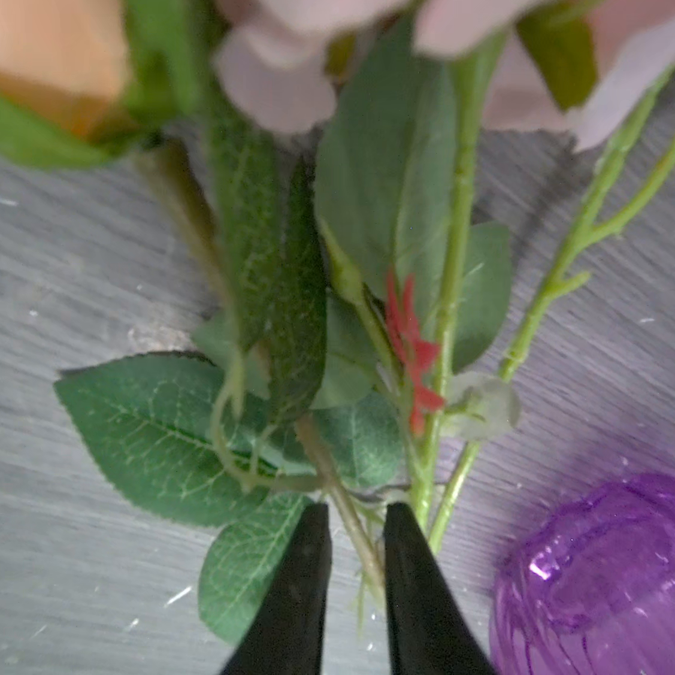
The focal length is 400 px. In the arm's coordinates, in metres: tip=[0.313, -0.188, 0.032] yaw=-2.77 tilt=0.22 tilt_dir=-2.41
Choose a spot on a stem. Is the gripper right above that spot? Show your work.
Stem: at (353, 523)
Going straight down, the gripper lands at: (338, 478)
Offset right in the picture ≈ 0.003 m
Offset up in the picture ≈ -0.009 m
Picture right, in the arm's axes = (cos(yaw), sin(yaw)) = (cos(-2.77), sin(-2.77)) = (-0.932, -0.363)
Picture up, in the arm's axes = (-sin(yaw), cos(yaw)) = (0.363, -0.932)
Move = offset right * picture right + offset up * picture up = 0.003 * (-0.932, -0.363) + (-0.009) * (0.363, -0.932) = (-0.006, 0.007) m
Goal = tip + move = (0.313, -0.188) + (-0.006, 0.007) = (0.307, -0.181) m
Length of the move = sqrt((-0.006)^2 + 0.007^2) = 0.009 m
Lined up (within 0.02 m)? 0.009 < 0.02, so yes
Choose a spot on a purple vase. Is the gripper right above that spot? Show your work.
Purple vase: at (660, 581)
Going straight down, the gripper lands at: (338, 478)
Offset right in the picture ≈ 0.085 m
Offset up in the picture ≈ -0.026 m
Picture right, in the arm's axes = (cos(yaw), sin(yaw)) = (cos(-2.77), sin(-2.77)) = (-0.932, -0.363)
Picture up, in the arm's axes = (-sin(yaw), cos(yaw)) = (0.363, -0.932)
Move = offset right * picture right + offset up * picture up = 0.085 * (-0.932, -0.363) + (-0.026) * (0.363, -0.932) = (-0.089, -0.007) m
Goal = tip + move = (0.313, -0.188) + (-0.089, -0.007) = (0.224, -0.195) m
Length of the move = sqrt((-0.089)^2 + (-0.007)^2) = 0.089 m
Lined up (within 0.02 m)? 0.089 >= 0.02, so no
